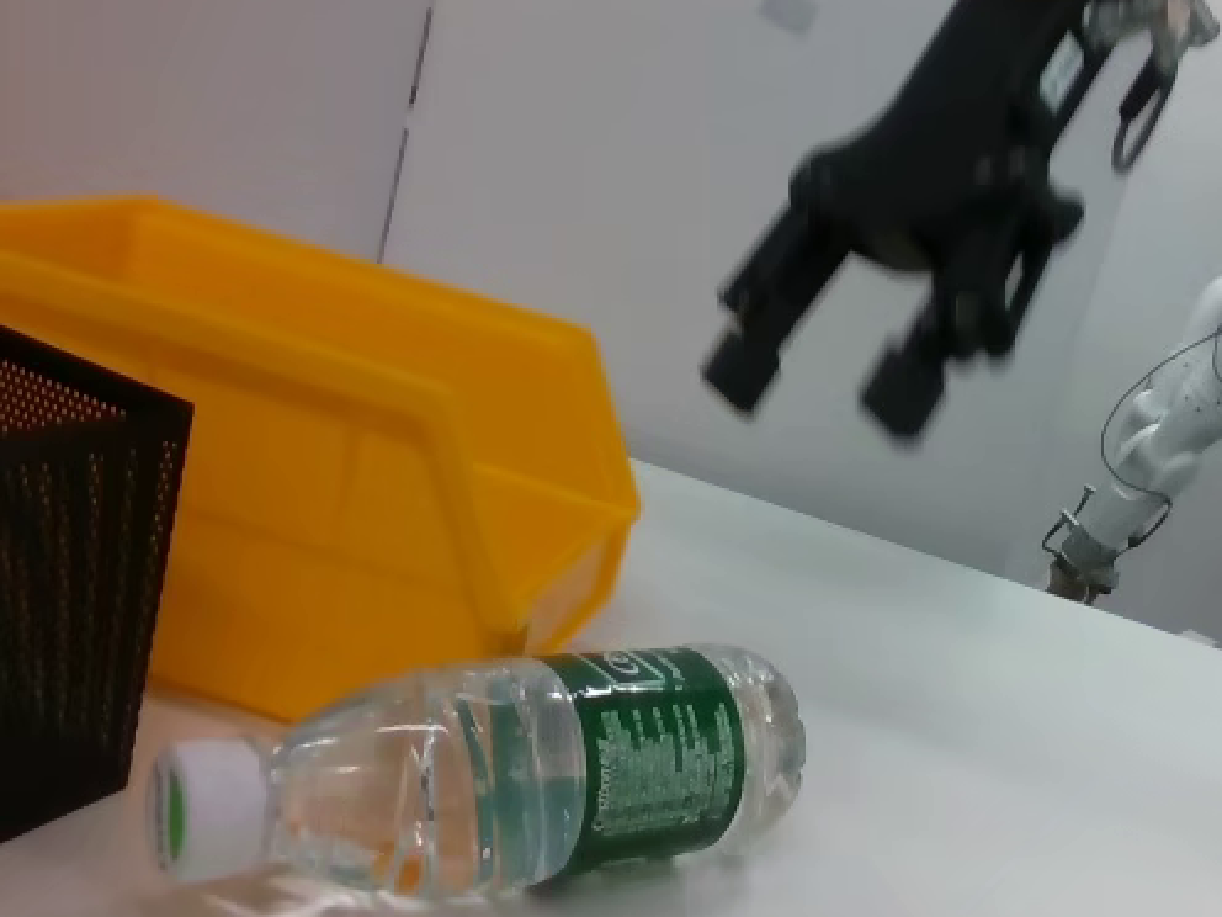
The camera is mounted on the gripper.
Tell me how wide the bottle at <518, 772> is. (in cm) 5.6 centimeters.
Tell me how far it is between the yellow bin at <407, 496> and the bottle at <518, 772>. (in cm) 9.2 centimeters.
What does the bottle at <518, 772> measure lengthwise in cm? 17.4 centimeters.
